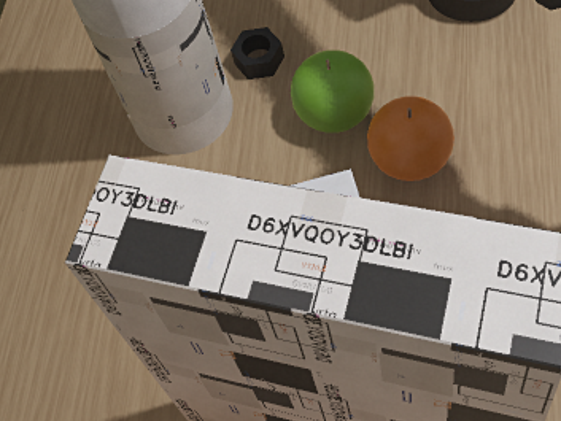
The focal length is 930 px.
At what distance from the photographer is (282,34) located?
0.81 meters

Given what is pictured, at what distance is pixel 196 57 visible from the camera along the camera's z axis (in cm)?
68.2

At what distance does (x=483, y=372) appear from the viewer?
1.151 feet

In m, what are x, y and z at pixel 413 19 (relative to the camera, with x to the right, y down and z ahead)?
(0.116, -0.166, 0.801)

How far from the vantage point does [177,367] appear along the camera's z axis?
18.40 inches

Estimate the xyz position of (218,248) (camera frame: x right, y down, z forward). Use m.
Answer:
(-0.025, 0.015, 0.365)

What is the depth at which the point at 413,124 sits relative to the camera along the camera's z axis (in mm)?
681

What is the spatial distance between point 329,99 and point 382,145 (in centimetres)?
5.6

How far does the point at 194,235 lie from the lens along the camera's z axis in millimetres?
369

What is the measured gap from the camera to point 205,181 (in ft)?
1.25

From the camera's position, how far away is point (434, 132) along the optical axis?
2.235ft
